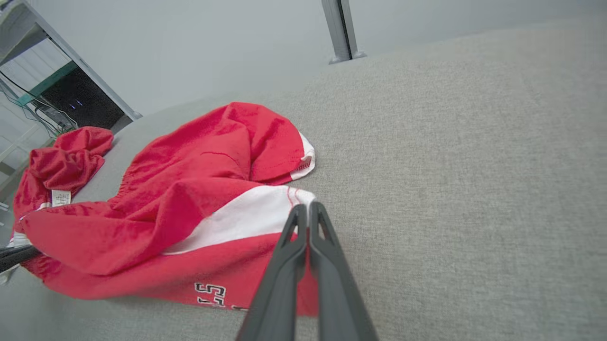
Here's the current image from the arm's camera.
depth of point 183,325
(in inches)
Close to 7.2 in.
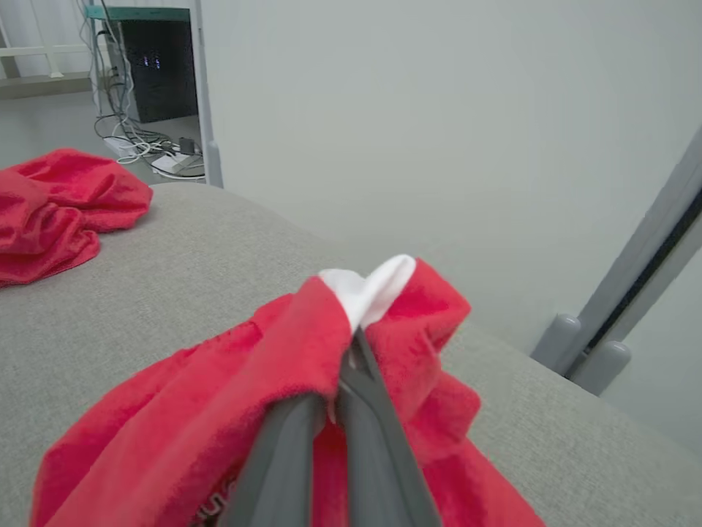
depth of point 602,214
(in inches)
Close to 19.3 in.
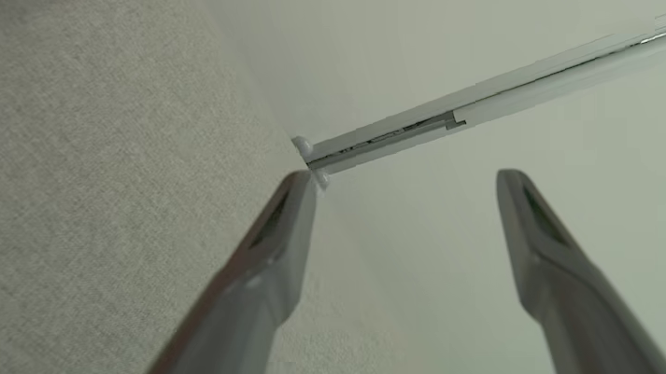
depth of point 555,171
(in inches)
Close to 30.3 in.
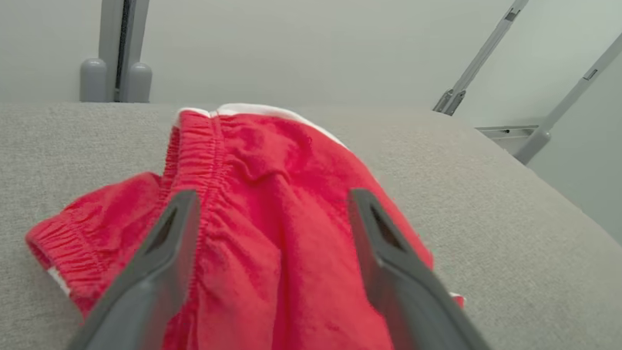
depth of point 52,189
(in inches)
Close to 8.5 in.
